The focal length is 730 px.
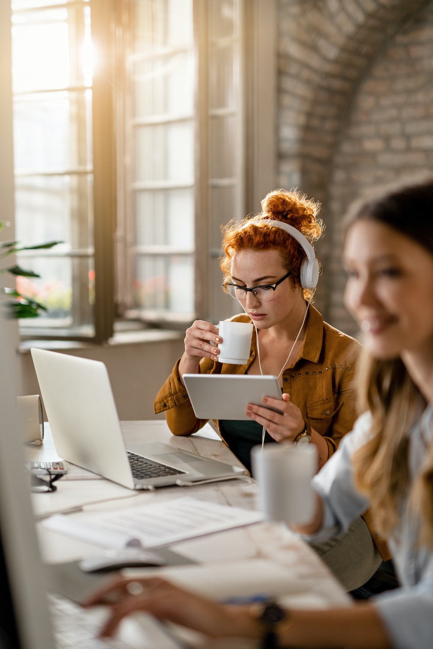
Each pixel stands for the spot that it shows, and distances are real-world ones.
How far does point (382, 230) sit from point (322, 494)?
46cm

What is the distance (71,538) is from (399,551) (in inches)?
20.5

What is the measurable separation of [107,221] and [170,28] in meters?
1.40

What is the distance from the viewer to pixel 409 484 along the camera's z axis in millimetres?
1085

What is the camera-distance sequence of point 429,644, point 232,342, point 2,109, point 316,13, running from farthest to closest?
point 316,13 → point 2,109 → point 232,342 → point 429,644

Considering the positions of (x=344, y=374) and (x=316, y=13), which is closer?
(x=344, y=374)

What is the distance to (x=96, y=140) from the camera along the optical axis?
3606 mm

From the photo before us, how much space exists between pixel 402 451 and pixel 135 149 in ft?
12.4

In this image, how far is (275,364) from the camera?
2064 millimetres

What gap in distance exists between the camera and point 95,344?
146 inches

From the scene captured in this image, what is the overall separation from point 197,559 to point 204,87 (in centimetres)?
342

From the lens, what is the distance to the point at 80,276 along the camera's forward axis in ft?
12.3

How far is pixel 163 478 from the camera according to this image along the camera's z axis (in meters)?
1.54

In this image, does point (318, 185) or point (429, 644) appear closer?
point (429, 644)

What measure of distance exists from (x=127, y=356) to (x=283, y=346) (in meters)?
1.96

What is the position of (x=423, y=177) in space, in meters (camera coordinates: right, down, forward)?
(0.31, -0.22, 1.09)

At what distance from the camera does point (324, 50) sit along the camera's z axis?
13.5ft

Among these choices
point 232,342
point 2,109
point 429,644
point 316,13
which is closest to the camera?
point 429,644

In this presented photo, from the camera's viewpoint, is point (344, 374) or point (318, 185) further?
point (318, 185)

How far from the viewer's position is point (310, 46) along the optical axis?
4152 millimetres

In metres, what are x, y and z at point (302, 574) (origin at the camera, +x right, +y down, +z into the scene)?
(0.12, 0.36, 1.05)

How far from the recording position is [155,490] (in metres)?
1.49

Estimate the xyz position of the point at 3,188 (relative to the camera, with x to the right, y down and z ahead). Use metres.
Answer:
(-0.98, -0.63, 3.34)
